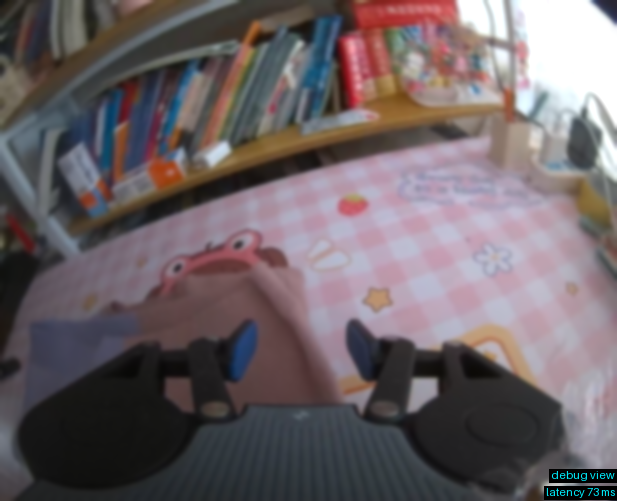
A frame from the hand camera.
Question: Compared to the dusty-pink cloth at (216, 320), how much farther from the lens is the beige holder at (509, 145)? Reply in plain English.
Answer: Around 2.0 inches, I think.

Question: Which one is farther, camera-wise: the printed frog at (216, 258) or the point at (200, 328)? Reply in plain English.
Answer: Looks like the printed frog at (216, 258).

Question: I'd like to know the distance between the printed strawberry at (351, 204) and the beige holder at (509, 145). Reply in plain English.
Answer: Just about 9.7 inches.

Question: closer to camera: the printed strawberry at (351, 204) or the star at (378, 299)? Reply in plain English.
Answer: The star, I think.

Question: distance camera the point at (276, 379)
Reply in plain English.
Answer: The depth is 8.2 inches.

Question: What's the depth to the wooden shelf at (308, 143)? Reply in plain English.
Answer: 16.7 inches from the camera.

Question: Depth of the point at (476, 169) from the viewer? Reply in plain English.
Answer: It's 13.3 inches away.

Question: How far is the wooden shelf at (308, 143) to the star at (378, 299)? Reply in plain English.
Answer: Around 11.2 inches, point to point.

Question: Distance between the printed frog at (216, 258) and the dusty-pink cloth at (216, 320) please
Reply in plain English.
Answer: Just about 4.5 inches.

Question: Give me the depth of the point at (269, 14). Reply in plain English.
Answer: The camera is 16.6 inches from the point at (269, 14).

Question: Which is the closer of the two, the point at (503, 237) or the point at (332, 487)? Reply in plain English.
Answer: The point at (332, 487) sits closer.

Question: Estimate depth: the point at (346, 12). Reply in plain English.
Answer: The point at (346, 12) sits about 14.4 inches away.

